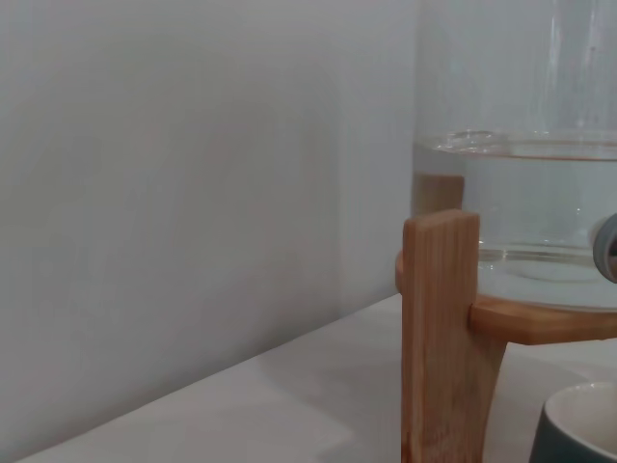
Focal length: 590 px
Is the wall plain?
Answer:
Yes, it's plain.
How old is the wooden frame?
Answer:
The photo can't show how old the wooden frame is.
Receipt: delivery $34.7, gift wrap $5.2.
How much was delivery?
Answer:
Delivery was $34.7.
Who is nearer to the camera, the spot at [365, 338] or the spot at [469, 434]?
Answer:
the spot at [469, 434]
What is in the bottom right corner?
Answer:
It's a dark cup with a pale inside, only partly in view.
